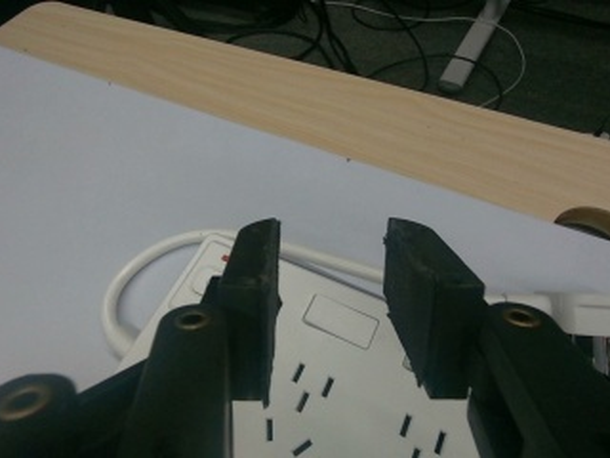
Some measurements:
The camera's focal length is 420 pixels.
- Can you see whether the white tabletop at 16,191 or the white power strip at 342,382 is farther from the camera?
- the white tabletop
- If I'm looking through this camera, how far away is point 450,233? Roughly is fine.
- 22 centimetres
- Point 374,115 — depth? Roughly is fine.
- 30 centimetres
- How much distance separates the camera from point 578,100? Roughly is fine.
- 119 centimetres
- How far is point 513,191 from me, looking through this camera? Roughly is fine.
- 26 centimetres
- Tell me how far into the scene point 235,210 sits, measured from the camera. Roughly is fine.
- 24 centimetres
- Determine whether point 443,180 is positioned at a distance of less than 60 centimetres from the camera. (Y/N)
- Y
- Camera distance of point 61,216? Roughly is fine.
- 25 centimetres
